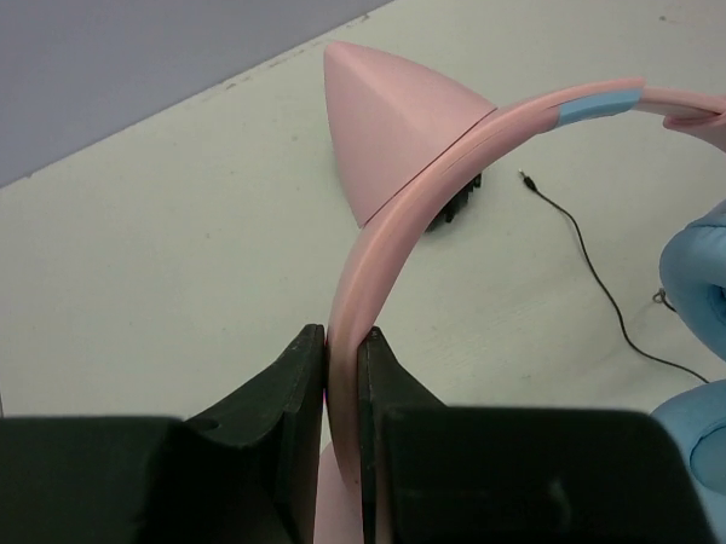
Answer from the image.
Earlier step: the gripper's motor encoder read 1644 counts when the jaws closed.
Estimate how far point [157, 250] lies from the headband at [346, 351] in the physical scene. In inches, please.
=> 22.0
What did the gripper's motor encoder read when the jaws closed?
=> The encoder read 1644 counts when the jaws closed.
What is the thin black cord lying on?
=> The pale, whitish surface.
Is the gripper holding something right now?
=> Yes, it is.
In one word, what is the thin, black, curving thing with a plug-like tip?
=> Cable
